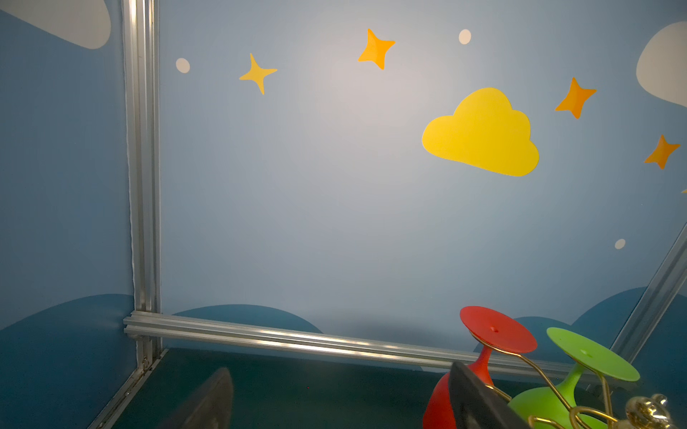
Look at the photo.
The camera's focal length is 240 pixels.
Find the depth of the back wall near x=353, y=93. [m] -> About 0.414 m
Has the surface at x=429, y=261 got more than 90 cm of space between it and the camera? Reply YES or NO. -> NO
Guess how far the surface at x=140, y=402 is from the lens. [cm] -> About 40.2 cm
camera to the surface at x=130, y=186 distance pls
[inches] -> About 15.9 in
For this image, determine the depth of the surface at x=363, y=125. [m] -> About 0.431 m
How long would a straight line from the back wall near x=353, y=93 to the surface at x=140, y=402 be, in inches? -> About 23.7 in
